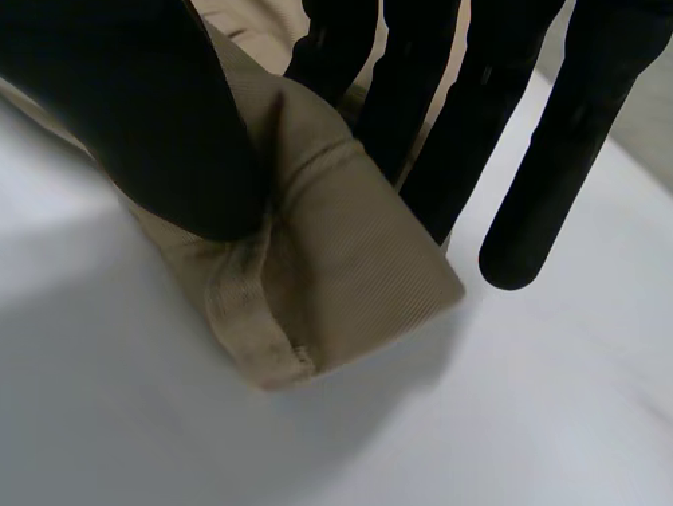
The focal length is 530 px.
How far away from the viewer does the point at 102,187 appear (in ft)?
0.44

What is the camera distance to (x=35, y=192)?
12.2 centimetres

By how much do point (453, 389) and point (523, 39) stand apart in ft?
0.30

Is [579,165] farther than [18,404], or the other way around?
[579,165]

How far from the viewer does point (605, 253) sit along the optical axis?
28.8 cm

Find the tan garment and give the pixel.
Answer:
[339,293]

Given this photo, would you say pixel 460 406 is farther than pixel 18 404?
Yes

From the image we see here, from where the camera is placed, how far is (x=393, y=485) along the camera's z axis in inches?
4.66

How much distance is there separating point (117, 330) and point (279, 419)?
39 mm

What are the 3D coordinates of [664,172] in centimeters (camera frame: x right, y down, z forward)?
(32.2, -7.9, 51.0)

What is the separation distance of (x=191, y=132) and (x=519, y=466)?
126mm

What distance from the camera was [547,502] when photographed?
0.457ft

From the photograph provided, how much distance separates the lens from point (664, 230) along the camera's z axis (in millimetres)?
398

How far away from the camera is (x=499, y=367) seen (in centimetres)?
16.8

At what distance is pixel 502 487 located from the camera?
0.441 feet

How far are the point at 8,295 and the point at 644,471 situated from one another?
0.631ft

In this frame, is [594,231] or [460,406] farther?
[594,231]

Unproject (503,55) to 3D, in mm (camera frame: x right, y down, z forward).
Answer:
(38, -45, 120)
